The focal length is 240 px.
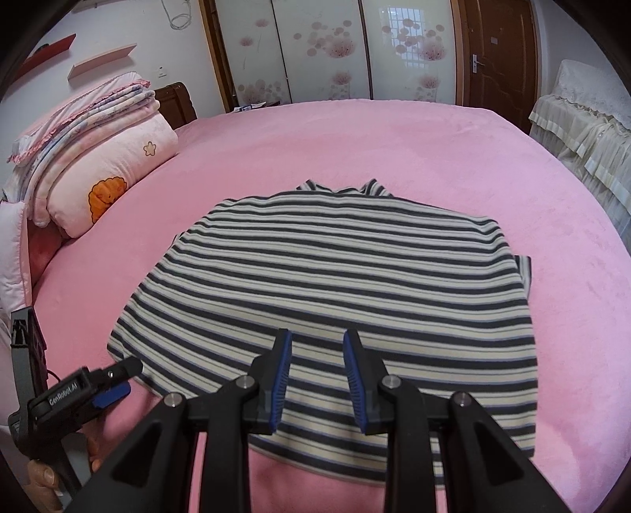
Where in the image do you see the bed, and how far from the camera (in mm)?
(394, 150), 440 mm

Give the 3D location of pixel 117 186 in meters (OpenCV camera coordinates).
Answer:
(-0.671, -0.294, 0.570)

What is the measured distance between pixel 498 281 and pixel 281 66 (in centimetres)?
213.1

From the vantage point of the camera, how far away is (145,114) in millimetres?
582

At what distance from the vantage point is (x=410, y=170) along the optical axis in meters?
0.36

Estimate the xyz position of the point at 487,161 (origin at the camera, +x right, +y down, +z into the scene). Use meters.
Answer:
(0.361, -0.236, 0.376)

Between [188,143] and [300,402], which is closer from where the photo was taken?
[300,402]

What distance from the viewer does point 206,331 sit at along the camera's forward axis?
20.4 centimetres

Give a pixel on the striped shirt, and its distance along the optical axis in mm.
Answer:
(335, 284), 218 mm

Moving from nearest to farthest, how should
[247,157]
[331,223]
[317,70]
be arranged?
1. [331,223]
2. [247,157]
3. [317,70]

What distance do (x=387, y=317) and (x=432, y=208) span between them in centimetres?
16.6

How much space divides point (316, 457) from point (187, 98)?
196.3 cm

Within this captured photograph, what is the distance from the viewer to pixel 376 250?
24.1 cm

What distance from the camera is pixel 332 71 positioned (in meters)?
1.37

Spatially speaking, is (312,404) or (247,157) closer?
(312,404)

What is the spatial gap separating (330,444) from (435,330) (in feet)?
0.38

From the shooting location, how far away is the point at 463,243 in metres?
0.22

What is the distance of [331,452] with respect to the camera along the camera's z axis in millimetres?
127

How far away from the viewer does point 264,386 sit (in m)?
0.08
